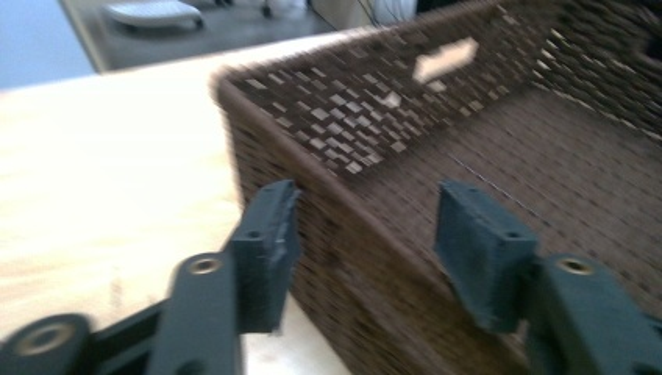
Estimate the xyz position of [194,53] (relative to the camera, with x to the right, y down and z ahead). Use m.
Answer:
(-0.644, -0.627, 1.581)

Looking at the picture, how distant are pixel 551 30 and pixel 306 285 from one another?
374 millimetres

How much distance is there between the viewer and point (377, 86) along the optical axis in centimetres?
24.9

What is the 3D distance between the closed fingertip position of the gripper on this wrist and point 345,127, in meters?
0.144

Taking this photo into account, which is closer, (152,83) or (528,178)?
(528,178)

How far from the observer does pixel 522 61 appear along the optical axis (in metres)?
0.356

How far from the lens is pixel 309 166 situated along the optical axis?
0.380ft

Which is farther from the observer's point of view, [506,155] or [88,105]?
[88,105]

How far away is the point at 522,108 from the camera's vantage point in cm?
34.9

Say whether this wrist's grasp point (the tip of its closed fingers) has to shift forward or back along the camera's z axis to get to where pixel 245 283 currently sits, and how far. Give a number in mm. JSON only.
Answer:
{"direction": "back", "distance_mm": 35}

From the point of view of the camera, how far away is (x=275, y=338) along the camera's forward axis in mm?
199

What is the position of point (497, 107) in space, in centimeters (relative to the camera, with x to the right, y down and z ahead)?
(17.2, -8.4, 35.0)

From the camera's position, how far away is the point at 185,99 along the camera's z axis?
35.4cm

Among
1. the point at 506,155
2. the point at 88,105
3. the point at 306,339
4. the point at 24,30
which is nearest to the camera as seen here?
the point at 306,339

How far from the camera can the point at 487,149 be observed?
30.5 cm

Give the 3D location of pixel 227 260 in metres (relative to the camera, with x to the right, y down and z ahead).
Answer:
(-0.021, 0.015, 0.069)

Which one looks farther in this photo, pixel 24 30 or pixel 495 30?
pixel 24 30

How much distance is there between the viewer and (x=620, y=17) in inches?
12.42

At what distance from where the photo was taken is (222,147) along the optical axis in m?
0.307

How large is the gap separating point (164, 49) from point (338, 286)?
178.8 cm

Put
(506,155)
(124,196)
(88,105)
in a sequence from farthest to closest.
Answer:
(88,105)
(506,155)
(124,196)

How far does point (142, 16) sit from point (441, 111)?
1.795 meters

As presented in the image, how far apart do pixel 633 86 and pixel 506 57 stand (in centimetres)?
12.4

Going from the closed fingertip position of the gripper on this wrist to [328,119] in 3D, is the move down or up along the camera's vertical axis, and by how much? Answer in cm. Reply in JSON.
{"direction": "up", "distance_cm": 4.2}

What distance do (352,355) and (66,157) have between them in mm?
287

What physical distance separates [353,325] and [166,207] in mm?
176

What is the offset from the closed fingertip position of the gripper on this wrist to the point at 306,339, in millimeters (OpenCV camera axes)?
(-19, 95, 92)
